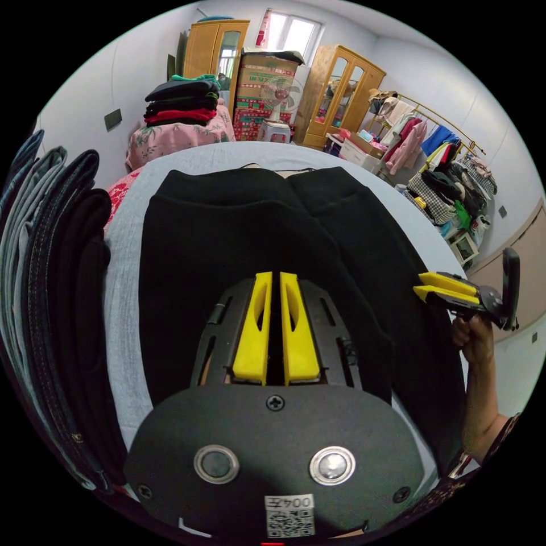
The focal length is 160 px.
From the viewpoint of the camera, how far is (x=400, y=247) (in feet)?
0.885

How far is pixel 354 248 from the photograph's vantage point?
0.236 meters

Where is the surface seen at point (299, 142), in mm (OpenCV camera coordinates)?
(449, -2516, 2333)

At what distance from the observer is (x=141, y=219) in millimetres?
198

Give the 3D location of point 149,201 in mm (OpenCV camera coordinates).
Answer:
(-185, -113, 178)

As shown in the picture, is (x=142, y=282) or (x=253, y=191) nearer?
(x=142, y=282)

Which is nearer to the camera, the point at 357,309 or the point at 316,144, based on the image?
the point at 357,309

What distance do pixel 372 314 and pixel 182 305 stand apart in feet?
0.749

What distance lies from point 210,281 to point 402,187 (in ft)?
5.904

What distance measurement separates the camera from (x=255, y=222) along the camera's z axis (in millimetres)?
196

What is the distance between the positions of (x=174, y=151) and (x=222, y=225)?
0.929 m

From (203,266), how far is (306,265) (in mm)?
118

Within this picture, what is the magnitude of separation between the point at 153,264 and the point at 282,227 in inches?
6.45

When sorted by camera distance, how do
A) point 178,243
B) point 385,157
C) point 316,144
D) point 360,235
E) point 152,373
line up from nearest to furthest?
point 152,373
point 178,243
point 360,235
point 385,157
point 316,144

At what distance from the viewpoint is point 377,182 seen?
0.430 meters

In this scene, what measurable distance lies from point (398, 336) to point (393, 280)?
94mm

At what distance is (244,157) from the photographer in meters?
0.320

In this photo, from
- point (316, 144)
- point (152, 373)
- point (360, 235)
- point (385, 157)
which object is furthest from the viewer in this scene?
point (316, 144)

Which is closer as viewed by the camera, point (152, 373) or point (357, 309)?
point (152, 373)

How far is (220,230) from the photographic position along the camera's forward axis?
185 millimetres

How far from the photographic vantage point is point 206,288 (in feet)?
0.529

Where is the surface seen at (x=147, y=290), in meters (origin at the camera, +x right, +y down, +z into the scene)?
(-0.141, 0.014, 0.144)

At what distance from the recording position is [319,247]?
201 millimetres
